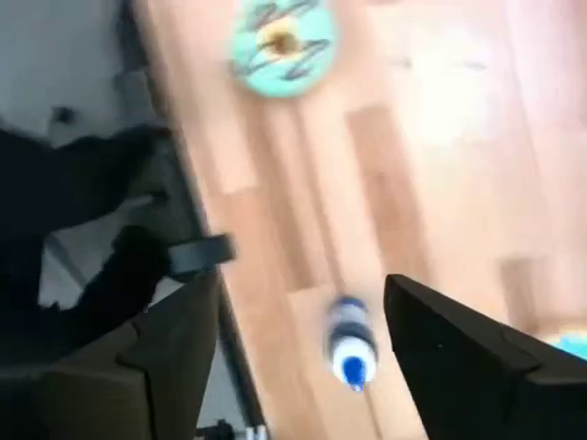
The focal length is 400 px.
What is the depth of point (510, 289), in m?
0.329
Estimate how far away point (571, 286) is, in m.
0.321
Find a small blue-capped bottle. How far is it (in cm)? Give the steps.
Pixel: (351, 336)
Edges: (328, 344), (374, 344)
Apparent size = 374 − 328 = 46 px
Real size ≈ 3.3 cm
Distance from the camera = focal length × real size / apparent size = 400 × 3.3 / 46 = 28.7 cm
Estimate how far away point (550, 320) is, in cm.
32.7
